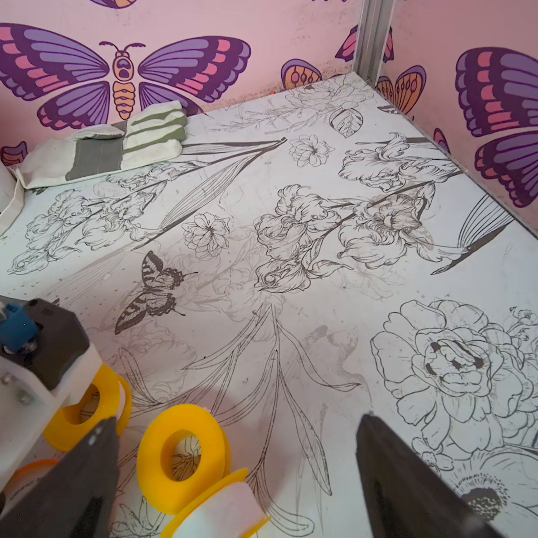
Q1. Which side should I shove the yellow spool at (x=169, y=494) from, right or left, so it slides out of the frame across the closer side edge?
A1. Right

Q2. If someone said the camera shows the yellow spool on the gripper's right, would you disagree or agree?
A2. Disagree

